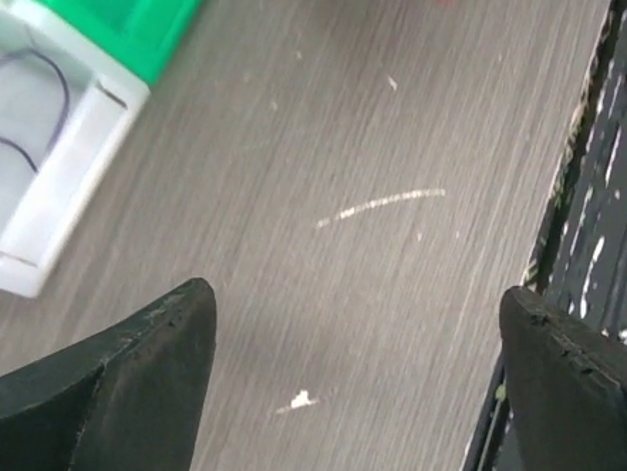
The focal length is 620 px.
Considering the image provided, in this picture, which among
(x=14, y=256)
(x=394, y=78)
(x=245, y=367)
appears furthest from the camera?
(x=394, y=78)

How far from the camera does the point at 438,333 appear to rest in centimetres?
35.1

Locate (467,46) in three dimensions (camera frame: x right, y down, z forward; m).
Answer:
(0.096, -0.117, 0.372)

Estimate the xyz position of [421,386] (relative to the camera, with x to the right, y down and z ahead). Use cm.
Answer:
(6.2, 8.6, 34.7)

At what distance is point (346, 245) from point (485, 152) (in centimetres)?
10.3

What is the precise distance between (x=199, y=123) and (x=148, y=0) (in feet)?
0.231

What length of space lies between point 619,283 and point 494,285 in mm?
80

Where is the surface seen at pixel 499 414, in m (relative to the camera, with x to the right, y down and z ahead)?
(0.108, 0.104, 0.349)

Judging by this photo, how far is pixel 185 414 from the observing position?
0.130m

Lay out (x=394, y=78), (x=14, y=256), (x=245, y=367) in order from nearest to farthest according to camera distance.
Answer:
(x=14, y=256), (x=245, y=367), (x=394, y=78)

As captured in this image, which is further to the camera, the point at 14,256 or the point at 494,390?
the point at 494,390

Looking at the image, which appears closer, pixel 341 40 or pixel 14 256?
pixel 14 256

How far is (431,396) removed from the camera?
1.138 ft

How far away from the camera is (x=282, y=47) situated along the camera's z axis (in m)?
0.363

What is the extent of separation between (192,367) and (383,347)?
226 millimetres

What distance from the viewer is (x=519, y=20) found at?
0.377 metres

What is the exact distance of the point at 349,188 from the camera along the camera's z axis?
356 millimetres

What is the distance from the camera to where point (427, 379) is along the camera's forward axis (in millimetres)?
348

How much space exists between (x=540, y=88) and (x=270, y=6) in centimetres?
17.4

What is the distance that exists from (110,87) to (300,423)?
20.0 cm

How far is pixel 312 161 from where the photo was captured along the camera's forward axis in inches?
14.03

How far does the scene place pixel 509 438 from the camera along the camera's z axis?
348 millimetres
